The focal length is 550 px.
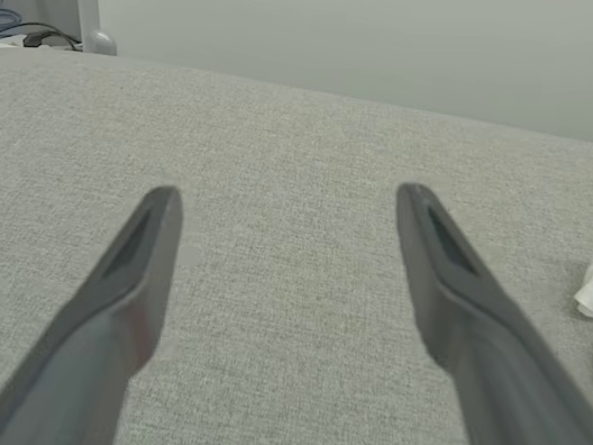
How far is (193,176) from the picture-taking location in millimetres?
327

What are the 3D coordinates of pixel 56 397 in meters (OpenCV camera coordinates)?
(-0.028, 0.020, 0.064)

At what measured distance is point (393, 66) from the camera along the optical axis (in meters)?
0.659

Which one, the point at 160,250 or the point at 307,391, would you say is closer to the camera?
the point at 160,250

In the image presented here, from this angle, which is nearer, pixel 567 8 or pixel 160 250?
pixel 160 250

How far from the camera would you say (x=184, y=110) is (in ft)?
1.267

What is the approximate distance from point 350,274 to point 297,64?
0.459 m

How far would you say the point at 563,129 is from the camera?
669mm

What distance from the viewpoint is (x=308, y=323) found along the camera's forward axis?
26.1 cm

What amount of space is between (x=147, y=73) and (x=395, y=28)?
0.324m

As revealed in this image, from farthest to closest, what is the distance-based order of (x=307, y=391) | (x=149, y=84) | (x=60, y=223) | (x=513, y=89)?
(x=513, y=89) > (x=149, y=84) > (x=60, y=223) > (x=307, y=391)

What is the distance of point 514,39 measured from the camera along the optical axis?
608 millimetres

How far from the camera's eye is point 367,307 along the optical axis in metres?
0.273

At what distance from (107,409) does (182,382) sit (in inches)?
6.60

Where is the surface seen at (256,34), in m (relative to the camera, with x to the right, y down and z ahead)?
(-0.050, -0.237, 0.667)

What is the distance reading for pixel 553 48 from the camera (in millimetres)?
607

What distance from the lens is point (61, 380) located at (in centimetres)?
6.6

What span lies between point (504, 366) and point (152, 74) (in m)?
0.410

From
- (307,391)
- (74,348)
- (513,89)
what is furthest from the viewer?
(513,89)

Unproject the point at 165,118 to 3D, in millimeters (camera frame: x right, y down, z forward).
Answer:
(-91, -73, 374)

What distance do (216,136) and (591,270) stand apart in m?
0.231

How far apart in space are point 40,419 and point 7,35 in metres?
1.361

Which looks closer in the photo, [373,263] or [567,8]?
[373,263]
